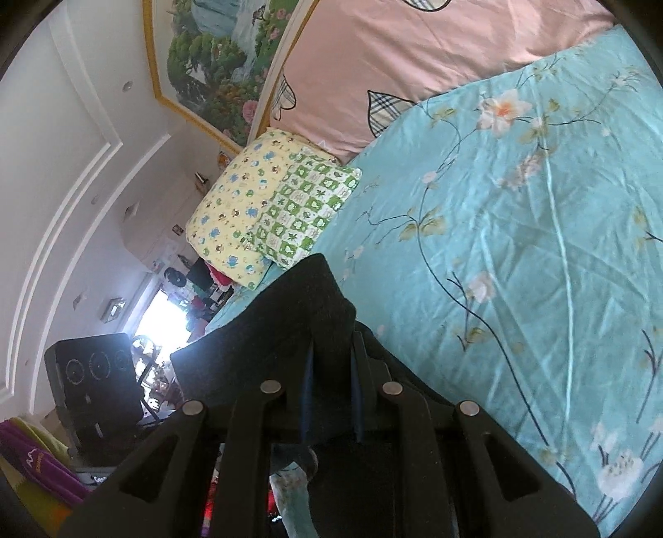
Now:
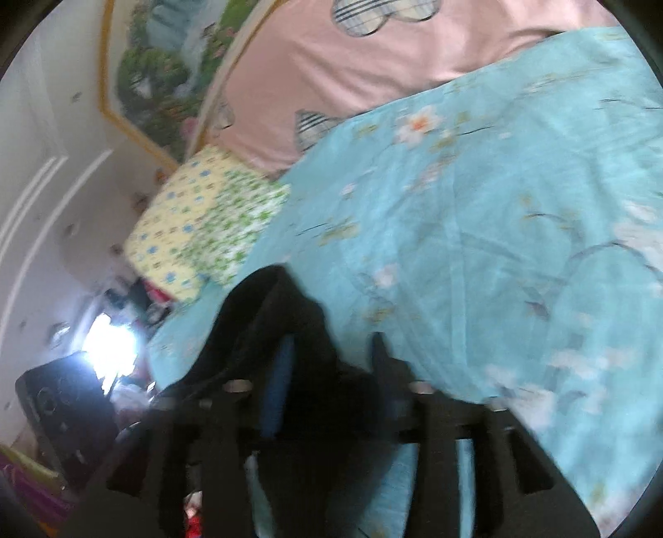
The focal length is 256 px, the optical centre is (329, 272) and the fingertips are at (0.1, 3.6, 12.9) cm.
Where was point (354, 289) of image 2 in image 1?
[443, 297]
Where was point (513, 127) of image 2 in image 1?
[611, 123]
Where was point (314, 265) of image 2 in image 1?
[395, 262]
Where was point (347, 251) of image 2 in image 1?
[434, 249]
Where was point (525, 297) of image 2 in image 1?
[645, 344]
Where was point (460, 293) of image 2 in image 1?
[567, 324]
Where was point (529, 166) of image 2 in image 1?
[636, 175]
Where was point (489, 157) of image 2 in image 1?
[589, 157]
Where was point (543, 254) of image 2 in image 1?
[657, 290]
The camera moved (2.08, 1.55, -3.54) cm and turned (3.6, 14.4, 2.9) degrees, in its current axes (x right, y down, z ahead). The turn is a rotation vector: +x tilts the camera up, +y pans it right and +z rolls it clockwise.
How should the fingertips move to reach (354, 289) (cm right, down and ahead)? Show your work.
In image 1: (443, 297)
Lens distortion: too large to triangulate
Estimated depth ≈ 26.7 cm
Right of the camera = (x − centre x) × depth / focal length = (354 − 329) × 26.7 / 256 = 2.6 cm
Down from the camera = (y − centre y) × depth / focal length = (289 − 272) × 26.7 / 256 = 1.8 cm
Offset = (right, down, depth) − fingertips = (2.6, 1.8, 26.7) − (0.1, 3.6, 12.9) = (2.5, -1.8, 13.8) cm
Would the fingertips close on that exact spot? no
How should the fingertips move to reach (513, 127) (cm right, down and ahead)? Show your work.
In image 1: (611, 123)
Lens distortion: too large to triangulate
Estimated depth ≈ 17.8 cm
Right of the camera ≈ 19.0 cm
Down from the camera ≈ -15.0 cm
Offset = (right, down, depth) − fingertips = (19.0, -15.0, 17.8) − (0.1, 3.6, 12.9) = (18.9, -18.6, 4.9) cm
Would the fingertips close on that exact spot? no
